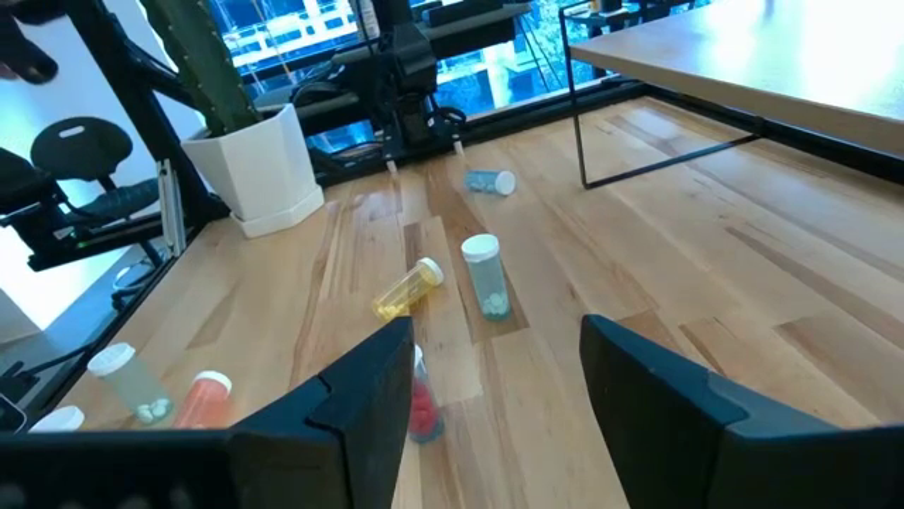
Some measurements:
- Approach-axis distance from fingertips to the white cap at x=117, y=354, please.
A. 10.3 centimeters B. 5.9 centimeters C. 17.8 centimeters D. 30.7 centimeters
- C
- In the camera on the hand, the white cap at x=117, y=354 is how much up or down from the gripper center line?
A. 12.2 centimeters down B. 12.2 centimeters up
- A
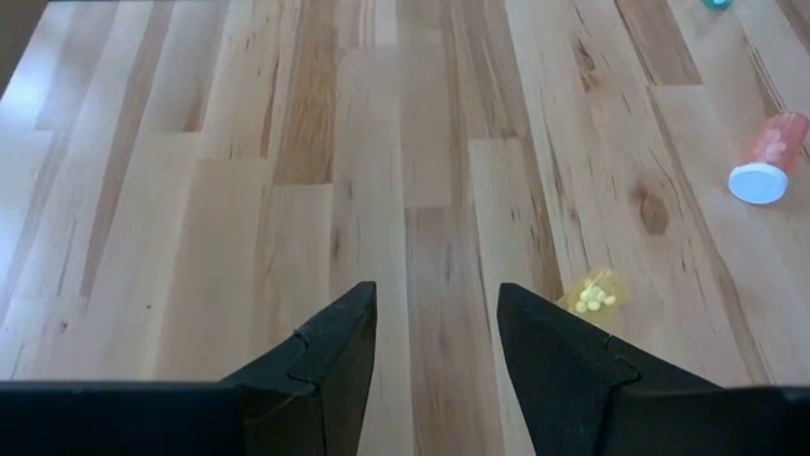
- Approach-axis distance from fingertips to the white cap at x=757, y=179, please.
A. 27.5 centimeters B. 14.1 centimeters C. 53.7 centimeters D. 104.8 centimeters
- B
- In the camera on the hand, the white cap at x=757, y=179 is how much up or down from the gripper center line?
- 0.2 centimeters up
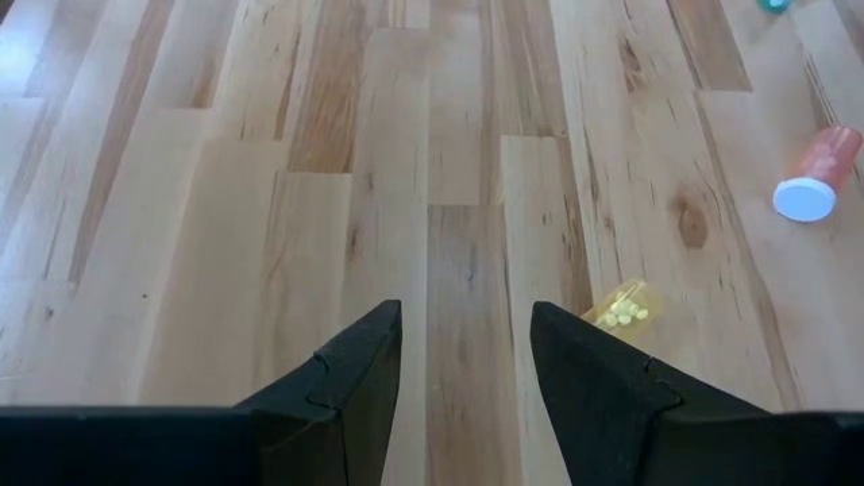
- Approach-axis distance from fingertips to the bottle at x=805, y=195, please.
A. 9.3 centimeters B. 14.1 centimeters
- B
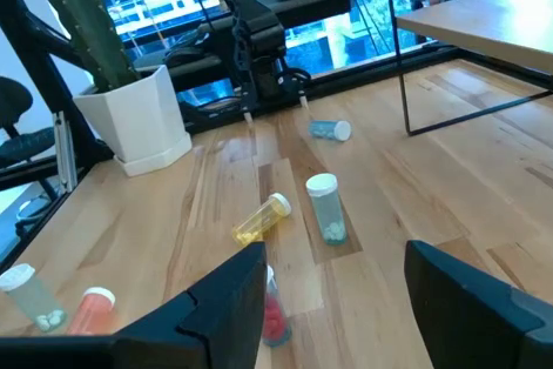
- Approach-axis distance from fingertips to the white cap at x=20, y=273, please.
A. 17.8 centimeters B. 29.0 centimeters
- A
